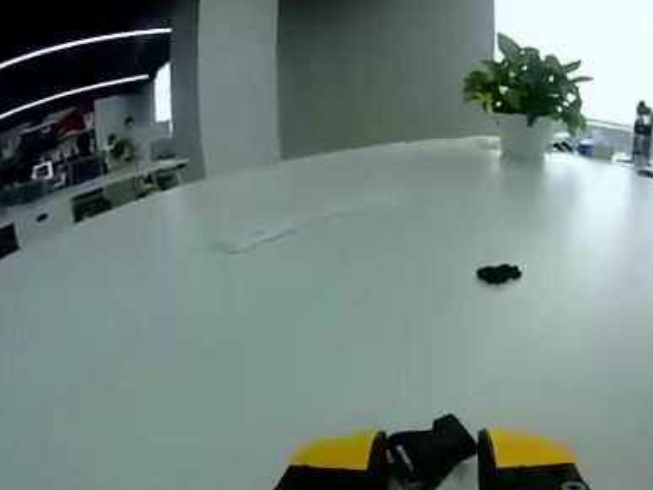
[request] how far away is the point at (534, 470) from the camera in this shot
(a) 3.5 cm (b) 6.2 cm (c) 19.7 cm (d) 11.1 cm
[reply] b
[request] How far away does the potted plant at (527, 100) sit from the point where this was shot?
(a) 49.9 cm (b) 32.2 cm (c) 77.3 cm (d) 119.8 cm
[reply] c
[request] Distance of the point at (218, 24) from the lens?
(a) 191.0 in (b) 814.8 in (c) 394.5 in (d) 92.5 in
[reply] d
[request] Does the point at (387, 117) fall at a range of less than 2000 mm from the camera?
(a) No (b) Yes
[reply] a
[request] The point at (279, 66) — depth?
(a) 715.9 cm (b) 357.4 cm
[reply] b
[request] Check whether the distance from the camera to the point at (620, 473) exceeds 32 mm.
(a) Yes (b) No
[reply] a
